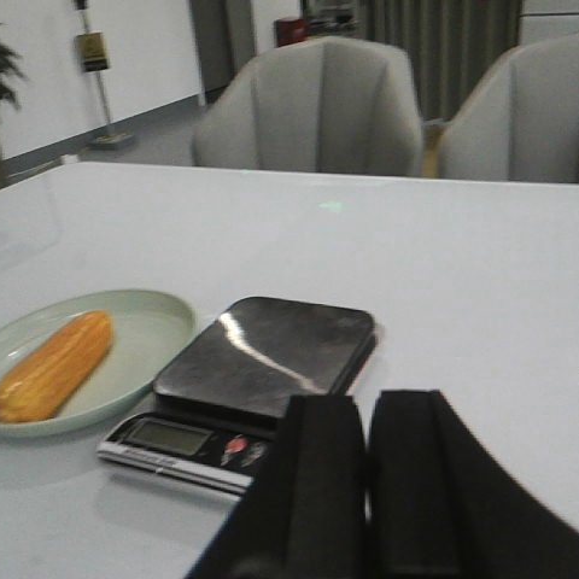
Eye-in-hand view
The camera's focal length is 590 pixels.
Not the length, the width: how wide is the corn at (37, 385)? No need to be exact. 4 cm
Hey, which is nearer the camera, the corn at (37, 385) or the plate at (153, 325)? the corn
In the real world, how long is the corn at (37, 385)? No need to be exact. 12 cm
Give an estimate of the distance between the plate at (153, 325) and the scale at (204, 427). No need to be exact. 19 cm
